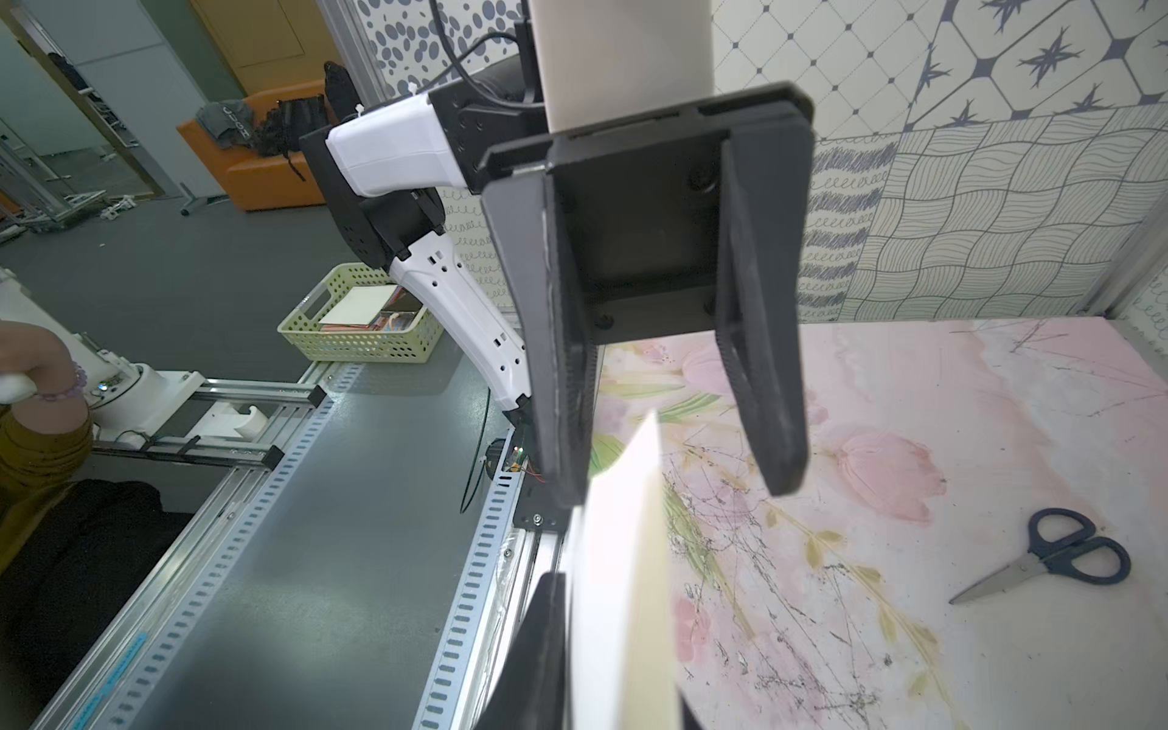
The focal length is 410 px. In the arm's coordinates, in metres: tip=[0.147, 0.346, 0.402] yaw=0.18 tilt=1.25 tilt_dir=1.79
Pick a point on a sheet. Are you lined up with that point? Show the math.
Sheet: pixel (622, 568)
Where the gripper would land if it went straight down: (581, 589)
Gap right in the image ~ 0.010 m
Gap up in the image ~ -0.005 m, after correcting for the viewing angle (in raw pixels, the point is above the landing spot)
Image right, in the arm's axes = (cos(yaw), sin(yaw)) = (cos(0.18), sin(0.18)) = (0.984, 0.179)
Image up, in the arm's axes = (-sin(yaw), cos(yaw)) = (-0.179, 0.984)
Move = gap right * image right + gap up * image up = 0.010 * (0.984, 0.179) + (-0.005) * (-0.179, 0.984) = (0.011, -0.003) m
Goal = tip + move = (0.147, 0.346) + (0.011, -0.003) = (0.158, 0.343) m
Length of the move = sqrt(0.011**2 + (-0.003)**2) = 0.011 m
Lined up (within 0.02 m)? 0.011 < 0.02, so yes
